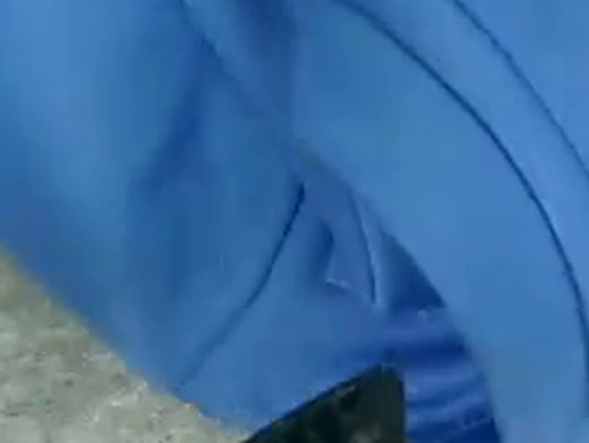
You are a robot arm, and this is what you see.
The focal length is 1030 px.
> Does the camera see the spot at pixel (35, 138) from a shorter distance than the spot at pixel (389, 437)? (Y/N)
N
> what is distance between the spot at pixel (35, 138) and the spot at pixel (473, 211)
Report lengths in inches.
3.4 inches
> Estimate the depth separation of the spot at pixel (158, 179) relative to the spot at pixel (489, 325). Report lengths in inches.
1.9 inches
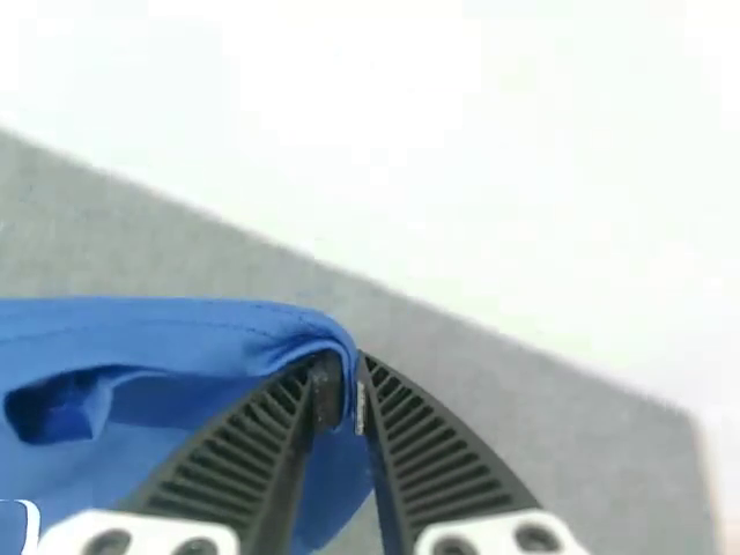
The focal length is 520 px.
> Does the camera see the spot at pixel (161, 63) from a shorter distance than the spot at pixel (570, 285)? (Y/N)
Y
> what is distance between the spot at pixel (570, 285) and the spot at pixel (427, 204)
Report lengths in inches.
6.1 inches
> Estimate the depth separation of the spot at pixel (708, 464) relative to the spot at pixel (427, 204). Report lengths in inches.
4.9 inches
